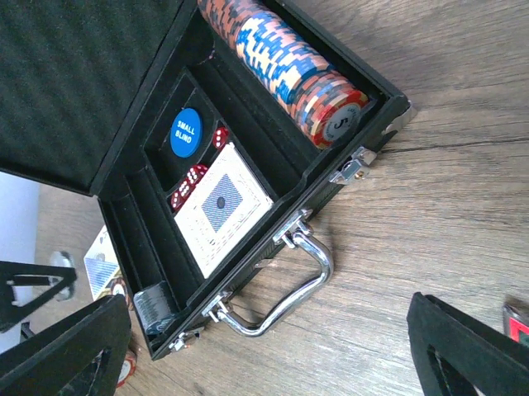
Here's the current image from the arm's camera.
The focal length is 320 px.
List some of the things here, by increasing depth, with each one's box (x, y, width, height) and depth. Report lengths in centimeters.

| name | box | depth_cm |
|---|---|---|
| poker chip | [198, 0, 171, 149] | 17.8 |
| white card deck | [174, 144, 99, 134] | 24.4 |
| red die | [212, 126, 17, 24] | 26.5 |
| red die | [187, 164, 20, 22] | 28.1 |
| red die | [178, 179, 16, 23] | 29.0 |
| red die | [170, 190, 15, 21] | 29.8 |
| blue small blind button | [170, 108, 33, 50] | 31.3 |
| black poker case | [0, 0, 414, 360] | 32.1 |

